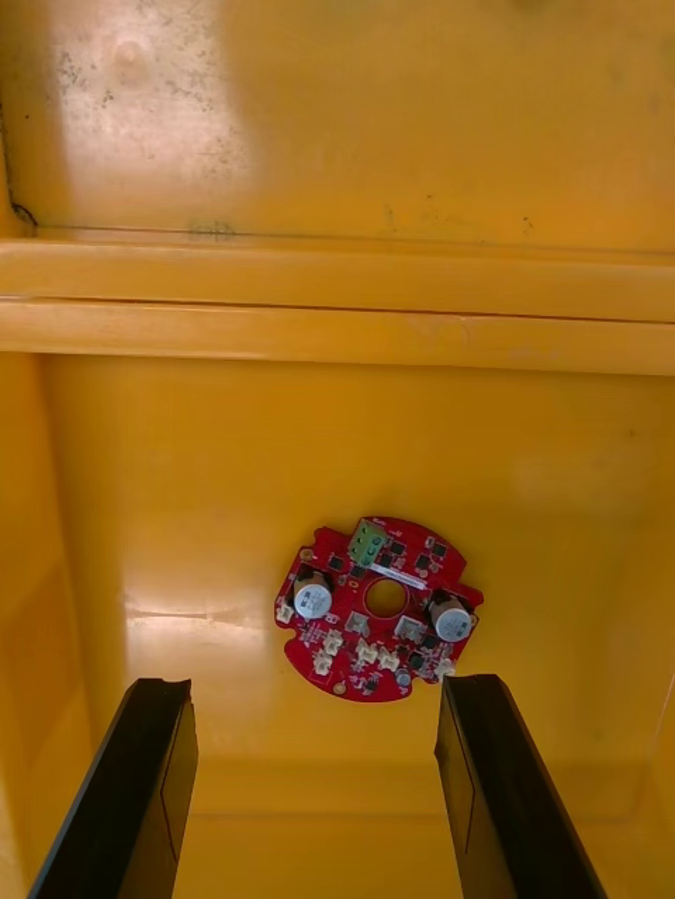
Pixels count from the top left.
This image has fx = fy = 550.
**Question:** How wide is the circuit board at pixel <377, 608> where the fingers would close on it? Answer in meters.
**Answer:** 0.089 m

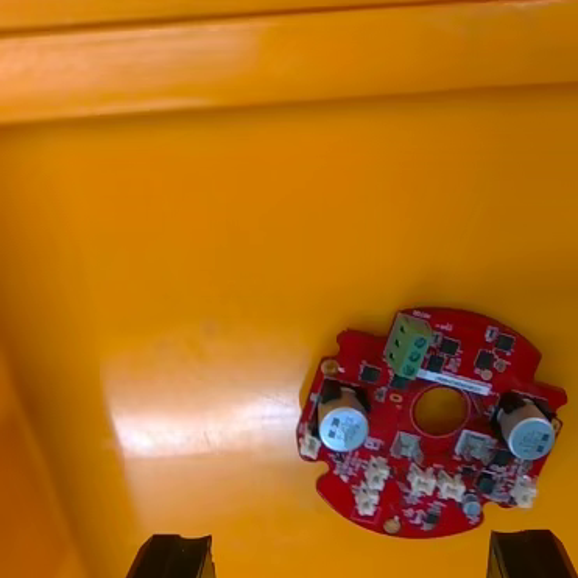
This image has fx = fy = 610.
**Question:** How wide is the round red circuit board at pixel <408, 447> where the fingers would close on it? Answer in meters.
**Answer:** 0.083 m

